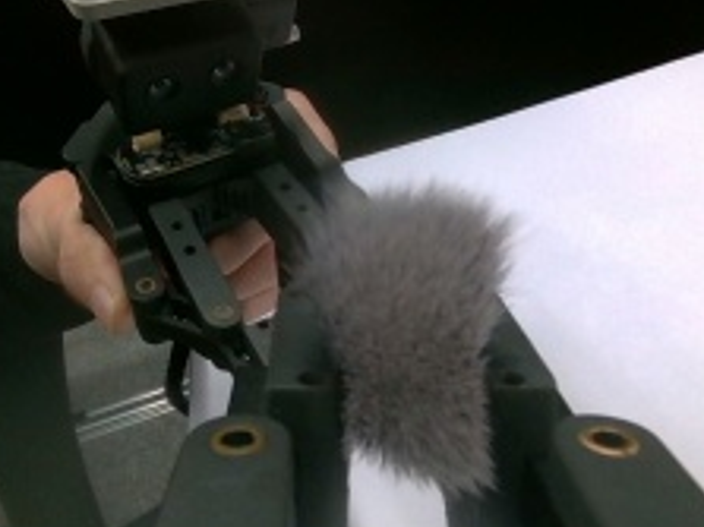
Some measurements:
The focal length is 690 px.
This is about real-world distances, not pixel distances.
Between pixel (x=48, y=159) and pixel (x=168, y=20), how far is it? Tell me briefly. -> ~33.4 in
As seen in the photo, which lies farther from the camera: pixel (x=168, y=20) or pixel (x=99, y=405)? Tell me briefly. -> Pixel (x=99, y=405), by depth.
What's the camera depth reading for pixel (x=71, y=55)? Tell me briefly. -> Depth: 34.7 in.
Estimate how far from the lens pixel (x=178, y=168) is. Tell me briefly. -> Pixel (x=178, y=168) sits about 7.8 in away.
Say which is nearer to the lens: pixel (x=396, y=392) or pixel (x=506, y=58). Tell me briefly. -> Pixel (x=396, y=392), by the look of it.
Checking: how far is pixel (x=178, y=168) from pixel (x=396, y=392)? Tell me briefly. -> About 5.5 in.
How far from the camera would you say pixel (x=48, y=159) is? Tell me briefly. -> I'd estimate 37.0 in.
